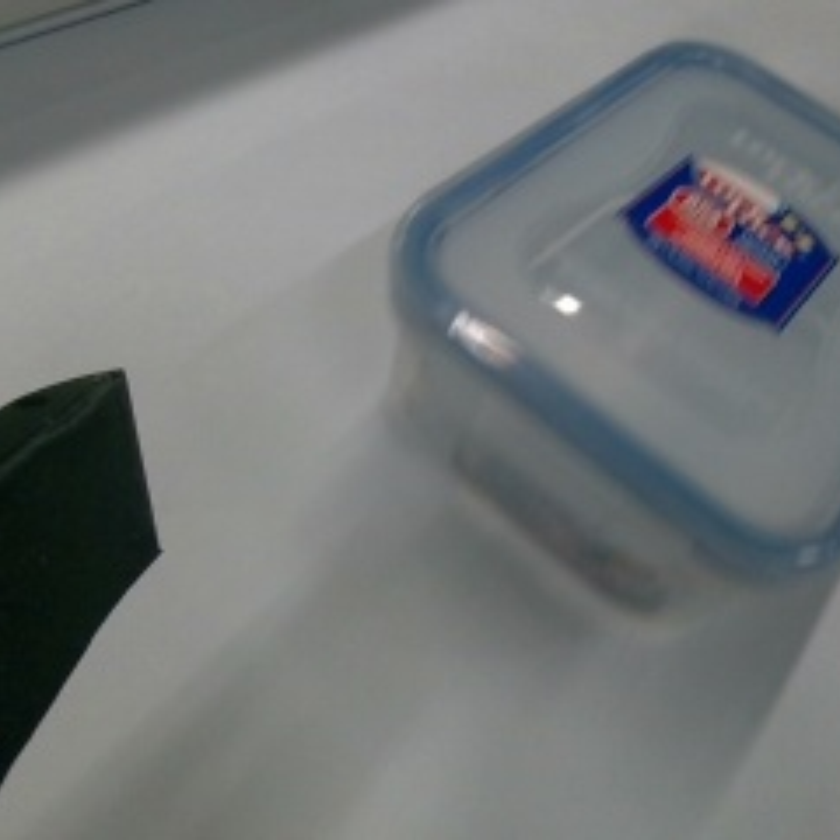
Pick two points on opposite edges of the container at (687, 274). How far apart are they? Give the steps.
True size: about 12.1 cm
Opposite edges: (535, 537), (812, 103)
Apparent size = sqrt((812 - 535)^2 + (537 - 103)^2) = 515 px
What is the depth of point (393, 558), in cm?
15.2
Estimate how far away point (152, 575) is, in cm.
13.9
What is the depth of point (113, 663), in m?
0.130
